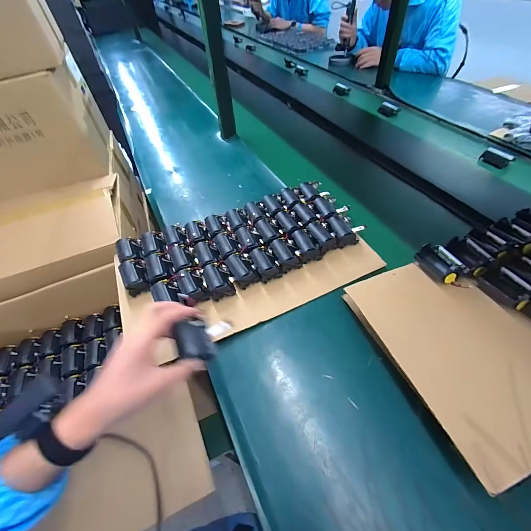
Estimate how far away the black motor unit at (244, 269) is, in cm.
56.1
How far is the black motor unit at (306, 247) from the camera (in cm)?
58.6
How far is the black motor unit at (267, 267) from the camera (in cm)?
56.7
